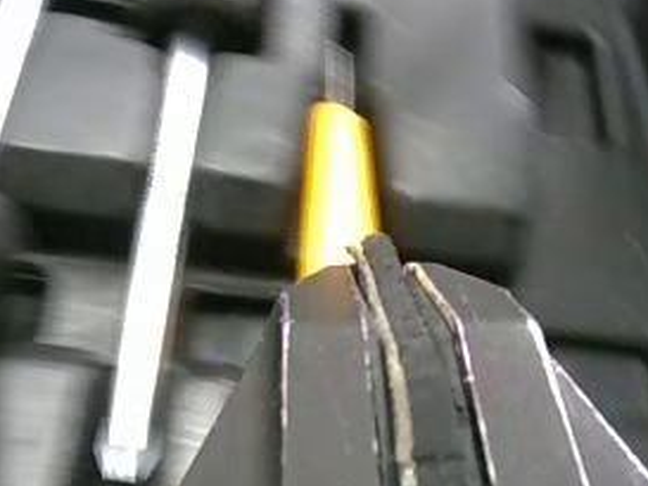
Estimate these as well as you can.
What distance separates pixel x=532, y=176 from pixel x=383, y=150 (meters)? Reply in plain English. It comes to 0.025 meters.
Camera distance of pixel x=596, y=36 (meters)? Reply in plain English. Maybe 0.179 meters.
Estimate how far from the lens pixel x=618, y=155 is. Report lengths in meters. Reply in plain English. It's roughly 0.158 meters from the lens.
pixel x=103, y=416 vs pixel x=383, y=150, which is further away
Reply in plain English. Probably pixel x=383, y=150.
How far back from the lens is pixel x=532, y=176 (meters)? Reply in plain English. Roughly 0.149 meters from the viewpoint.
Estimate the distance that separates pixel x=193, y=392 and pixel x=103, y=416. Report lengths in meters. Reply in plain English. Estimated: 0.011 meters.
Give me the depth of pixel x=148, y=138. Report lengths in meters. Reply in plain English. The camera is 0.139 meters from pixel x=148, y=138.
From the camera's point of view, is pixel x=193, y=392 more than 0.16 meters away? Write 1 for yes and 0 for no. 0
